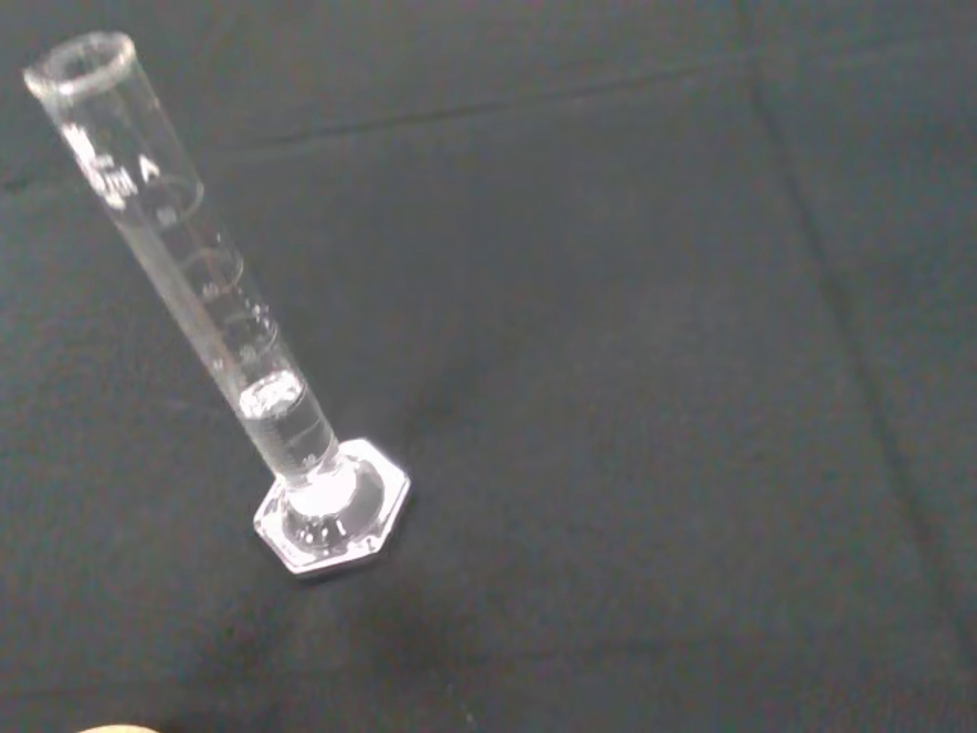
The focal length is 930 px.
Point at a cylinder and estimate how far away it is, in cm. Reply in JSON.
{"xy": [93, 90], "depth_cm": 22.8}
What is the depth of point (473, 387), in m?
0.40
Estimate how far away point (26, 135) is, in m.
0.64
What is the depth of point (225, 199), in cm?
53.8
